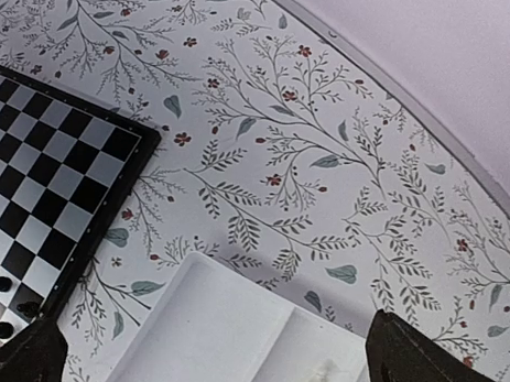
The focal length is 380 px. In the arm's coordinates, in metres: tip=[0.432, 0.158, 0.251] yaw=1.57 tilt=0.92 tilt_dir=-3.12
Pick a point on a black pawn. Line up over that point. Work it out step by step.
Black pawn: pixel (2, 329)
Where the gripper would land: (223, 333)
Gap right in the image ≈ -0.211 m
Gap up in the image ≈ -0.010 m
Image right, in the arm's axes = (cos(yaw), sin(yaw)) = (cos(1.57), sin(1.57)) = (0.001, 1.000)
Image up, in the arm's axes = (-sin(yaw), cos(yaw)) = (-1.000, 0.001)
Move = gap right * image right + gap up * image up = -0.211 * (0.001, 1.000) + (-0.010) * (-1.000, 0.001) = (0.010, -0.211) m
Target = tip + move = (0.432, 0.158) + (0.010, -0.211) = (0.442, -0.053) m
Distance to move = sqrt(0.010^2 + (-0.211)^2) = 0.211 m
Lined up before the move (within 0.02 m)? 0.211 >= 0.02, so no
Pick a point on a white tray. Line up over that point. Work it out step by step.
White tray: pixel (225, 348)
Where the gripper would land: (223, 333)
Gap right in the image ≈ 0.001 m
Gap up in the image ≈ -0.014 m
Image right, in the arm's axes = (cos(yaw), sin(yaw)) = (cos(1.57), sin(1.57)) = (0.001, 1.000)
Image up, in the arm's axes = (-sin(yaw), cos(yaw)) = (-1.000, 0.001)
Move = gap right * image right + gap up * image up = 0.001 * (0.001, 1.000) + (-0.014) * (-1.000, 0.001) = (0.014, 0.001) m
Target = tip + move = (0.432, 0.158) + (0.014, 0.001) = (0.446, 0.159) m
Distance to move = sqrt(0.014^2 + 0.001^2) = 0.014 m
Lined up before the move (within 0.02 m)? 0.014 < 0.02, so yes
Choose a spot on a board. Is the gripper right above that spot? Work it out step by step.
Board: pixel (29, 172)
Where the gripper would land: (223, 333)
Gap right in the image ≈ -0.205 m
Gap up in the image ≈ 0.159 m
Image right, in the arm's axes = (cos(yaw), sin(yaw)) = (cos(1.57), sin(1.57)) = (0.001, 1.000)
Image up, in the arm's axes = (-sin(yaw), cos(yaw)) = (-1.000, 0.001)
Move = gap right * image right + gap up * image up = -0.205 * (0.001, 1.000) + 0.159 * (-1.000, 0.001) = (-0.159, -0.205) m
Target = tip + move = (0.432, 0.158) + (-0.159, -0.205) = (0.273, -0.047) m
Distance to move = sqrt((-0.159)^2 + (-0.205)^2) = 0.259 m
Lined up (within 0.02 m)? 0.259 >= 0.02, so no
